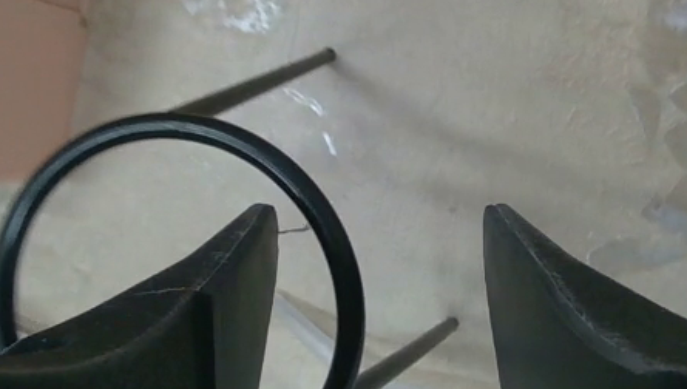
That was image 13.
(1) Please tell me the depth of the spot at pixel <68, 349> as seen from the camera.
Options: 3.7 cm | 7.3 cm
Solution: 7.3 cm
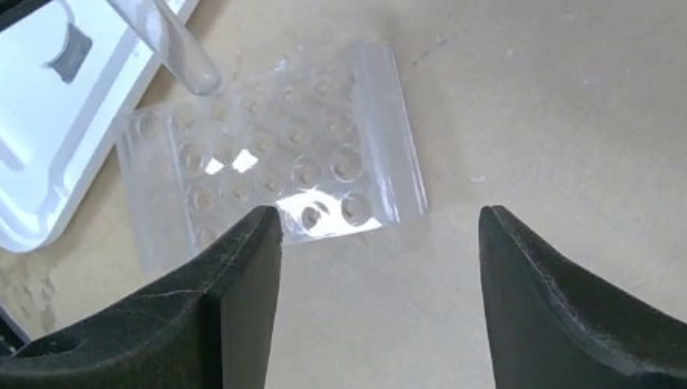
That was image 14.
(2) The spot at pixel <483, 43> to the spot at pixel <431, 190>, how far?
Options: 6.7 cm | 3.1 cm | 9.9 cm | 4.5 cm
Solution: 6.7 cm
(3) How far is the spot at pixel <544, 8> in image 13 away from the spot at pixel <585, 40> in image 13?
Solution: 1.9 cm
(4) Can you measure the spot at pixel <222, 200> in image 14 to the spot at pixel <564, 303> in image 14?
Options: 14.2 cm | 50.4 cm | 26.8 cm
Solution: 26.8 cm
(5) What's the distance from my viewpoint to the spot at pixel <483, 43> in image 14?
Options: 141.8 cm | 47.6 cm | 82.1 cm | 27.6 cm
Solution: 27.6 cm
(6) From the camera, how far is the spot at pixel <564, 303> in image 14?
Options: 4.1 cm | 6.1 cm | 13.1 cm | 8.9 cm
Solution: 8.9 cm
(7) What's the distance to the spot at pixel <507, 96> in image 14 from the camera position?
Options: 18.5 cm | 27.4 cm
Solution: 27.4 cm
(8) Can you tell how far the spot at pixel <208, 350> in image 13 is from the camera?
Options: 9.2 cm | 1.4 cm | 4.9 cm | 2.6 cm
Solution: 9.2 cm
